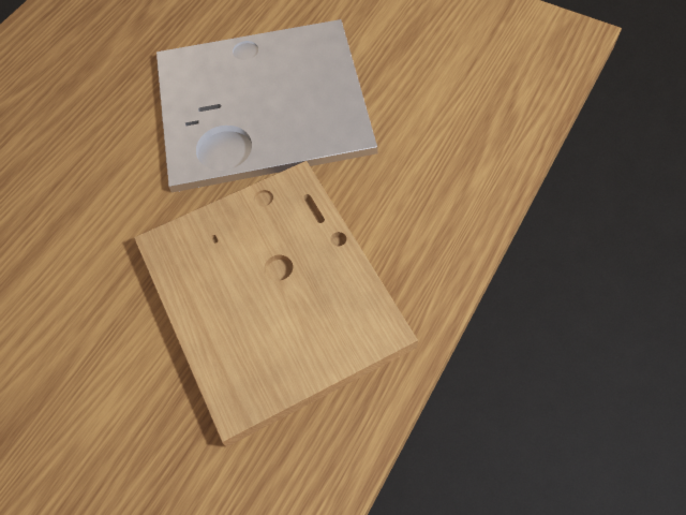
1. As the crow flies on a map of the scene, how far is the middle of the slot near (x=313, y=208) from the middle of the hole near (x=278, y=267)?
6.3 cm.
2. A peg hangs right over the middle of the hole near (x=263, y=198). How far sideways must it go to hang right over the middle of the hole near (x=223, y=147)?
7.4 cm.
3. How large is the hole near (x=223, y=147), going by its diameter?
5.2 cm.
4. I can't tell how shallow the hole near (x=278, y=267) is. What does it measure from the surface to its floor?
0.8 cm.
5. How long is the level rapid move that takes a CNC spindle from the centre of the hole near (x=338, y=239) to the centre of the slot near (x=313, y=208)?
3.7 cm.
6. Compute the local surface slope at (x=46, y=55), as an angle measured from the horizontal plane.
0 deg.
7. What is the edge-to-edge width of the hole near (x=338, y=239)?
1.4 cm.
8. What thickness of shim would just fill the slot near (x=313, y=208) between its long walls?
0.7 cm.
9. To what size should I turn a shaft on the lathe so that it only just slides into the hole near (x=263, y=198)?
1.7 cm.
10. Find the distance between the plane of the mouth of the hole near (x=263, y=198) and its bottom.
0.4 cm.
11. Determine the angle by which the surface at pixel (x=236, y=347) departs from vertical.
90 deg.
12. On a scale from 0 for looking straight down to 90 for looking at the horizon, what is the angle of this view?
29 deg.
